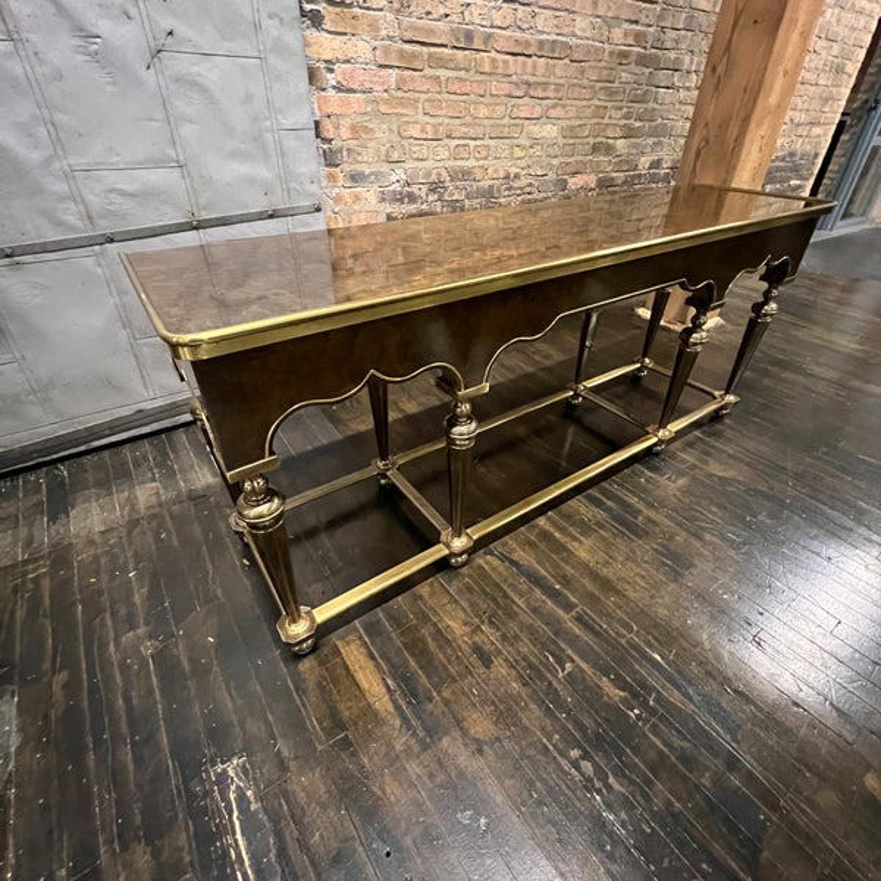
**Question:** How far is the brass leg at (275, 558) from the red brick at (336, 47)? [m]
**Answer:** 1.70

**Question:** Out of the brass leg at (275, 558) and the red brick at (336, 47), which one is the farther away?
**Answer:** red brick

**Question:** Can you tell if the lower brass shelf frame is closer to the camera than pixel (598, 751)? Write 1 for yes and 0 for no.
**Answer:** 0

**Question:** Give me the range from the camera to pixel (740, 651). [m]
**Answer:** 1.40

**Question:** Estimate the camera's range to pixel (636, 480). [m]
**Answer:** 1.94

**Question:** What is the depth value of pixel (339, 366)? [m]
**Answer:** 1.06

